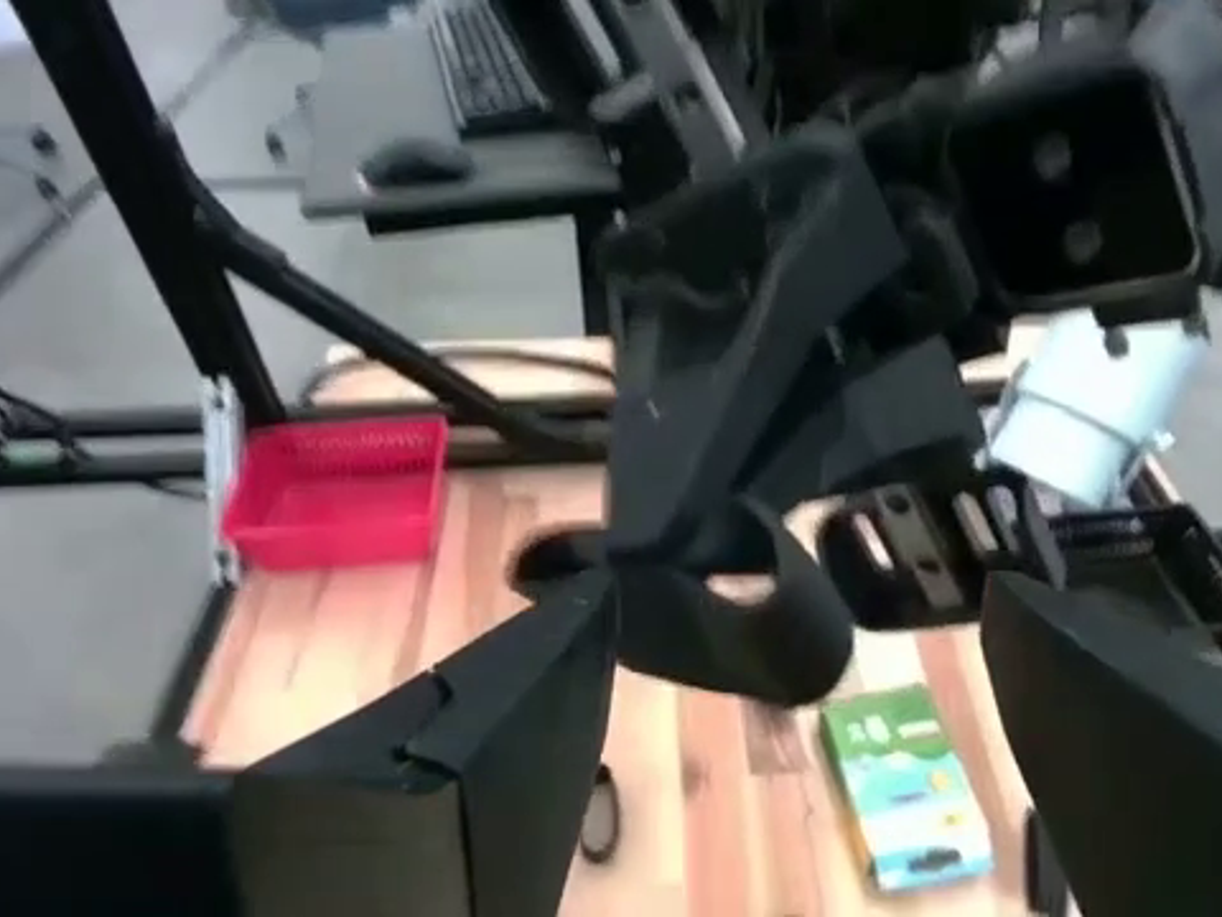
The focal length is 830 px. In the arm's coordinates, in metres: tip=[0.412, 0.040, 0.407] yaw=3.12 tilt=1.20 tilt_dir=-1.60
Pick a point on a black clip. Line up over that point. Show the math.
Black clip: at (719, 638)
Spot straight below the gripper: (795, 652)
Offset right in the image ≈ -0.011 m
Offset up in the image ≈ 0.004 m
Image right, in the arm's axes = (cos(yaw), sin(yaw)) = (cos(3.12), sin(3.12)) = (-1.000, 0.022)
Image up, in the arm's axes = (-sin(yaw), cos(yaw)) = (-0.022, -1.000)
Move = offset right × image right + offset up × image up = -0.011 × (-1.000, 0.022) + 0.004 × (-0.022, -1.000) = (0.011, -0.004) m
Target = tip + move = (0.412, 0.040) + (0.011, -0.004) = (0.423, 0.036) m
Distance to move = √(0.011² + (-0.004)²) = 0.012 m
Lined up before the move (within 0.02 m)? 0.012 < 0.02, so yes
